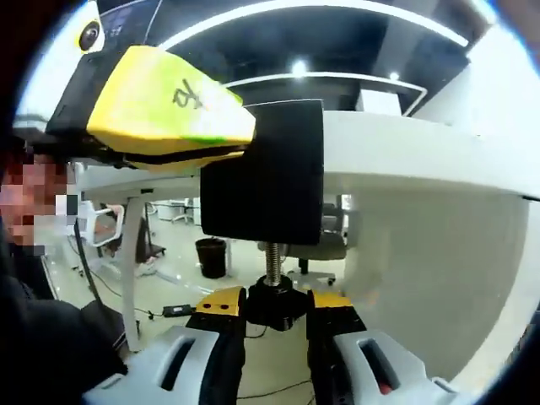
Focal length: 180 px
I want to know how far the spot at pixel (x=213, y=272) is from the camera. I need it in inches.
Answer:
52 in from the camera.
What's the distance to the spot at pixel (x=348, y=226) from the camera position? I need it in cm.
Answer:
Approximately 114 cm.
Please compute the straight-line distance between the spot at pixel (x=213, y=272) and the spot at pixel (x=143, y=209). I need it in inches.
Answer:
That's roughly 39 in.
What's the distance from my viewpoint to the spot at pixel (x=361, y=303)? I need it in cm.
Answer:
Roughly 65 cm from the viewpoint.
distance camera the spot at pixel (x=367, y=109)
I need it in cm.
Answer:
The depth is 289 cm.
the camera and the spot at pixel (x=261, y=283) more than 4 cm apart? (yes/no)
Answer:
yes
